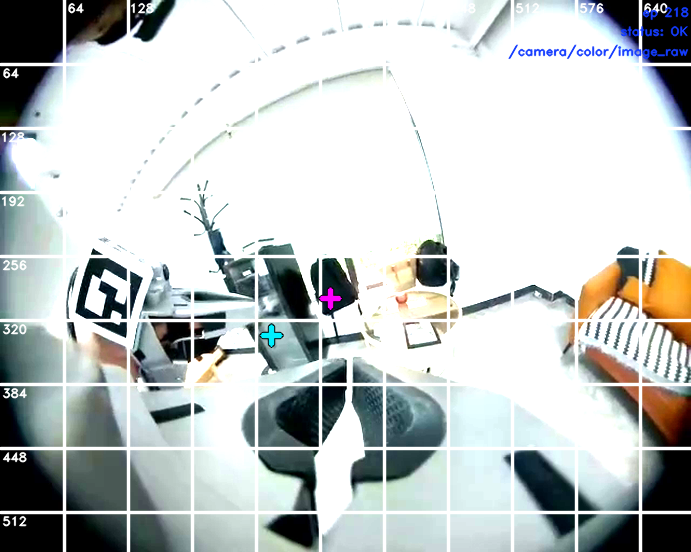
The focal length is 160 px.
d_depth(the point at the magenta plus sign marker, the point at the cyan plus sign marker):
0.27 meters
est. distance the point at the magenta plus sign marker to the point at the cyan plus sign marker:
0.56 meters
